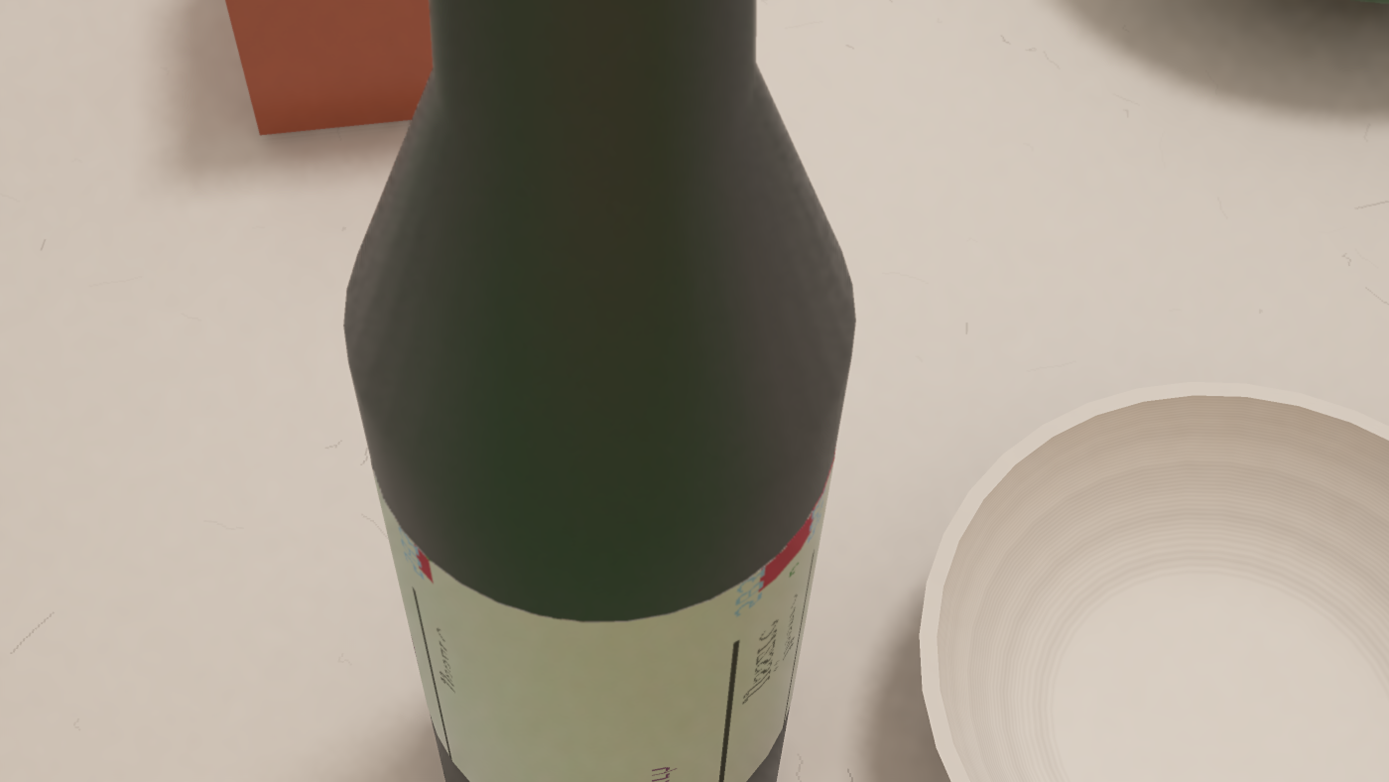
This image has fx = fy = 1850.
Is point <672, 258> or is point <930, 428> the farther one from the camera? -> point <930, 428>
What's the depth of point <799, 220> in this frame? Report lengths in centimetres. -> 19.6
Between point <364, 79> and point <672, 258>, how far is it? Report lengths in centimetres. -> 23.3
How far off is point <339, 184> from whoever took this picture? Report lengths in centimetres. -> 40.2
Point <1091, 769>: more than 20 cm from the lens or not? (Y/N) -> Y
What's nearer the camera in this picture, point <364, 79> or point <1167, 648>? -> point <1167, 648>
